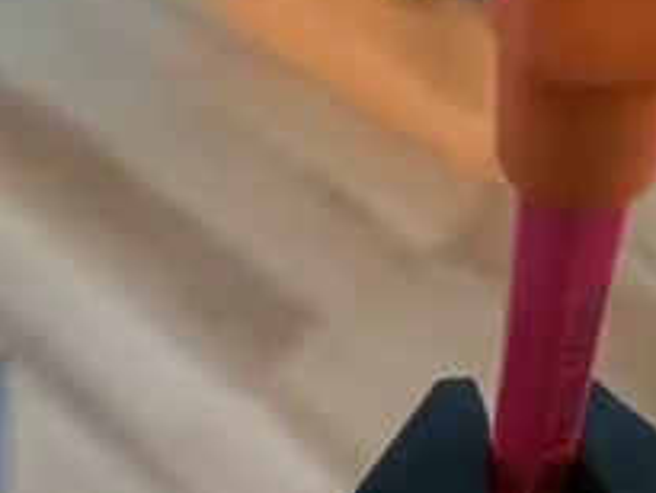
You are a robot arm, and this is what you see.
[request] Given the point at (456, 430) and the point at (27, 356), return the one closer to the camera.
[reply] point at (456, 430)
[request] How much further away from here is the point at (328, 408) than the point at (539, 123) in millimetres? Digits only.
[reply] 313
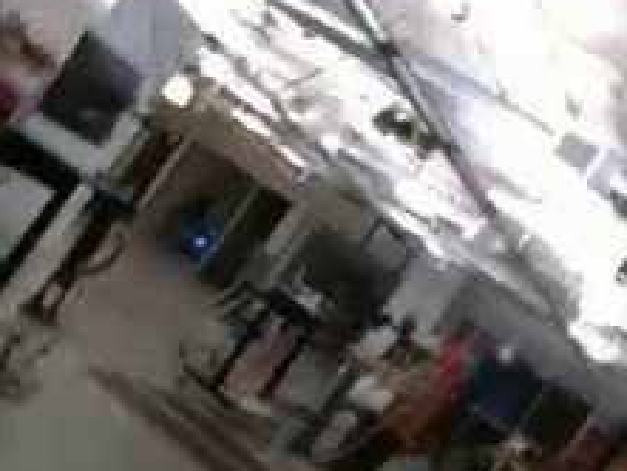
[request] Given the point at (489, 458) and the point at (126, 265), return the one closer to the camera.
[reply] point at (489, 458)
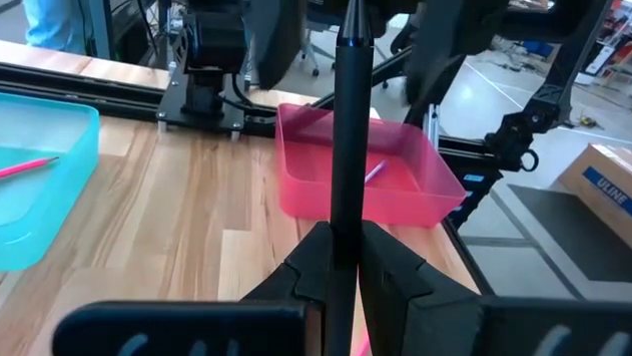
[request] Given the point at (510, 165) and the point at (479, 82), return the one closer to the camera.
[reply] point at (510, 165)
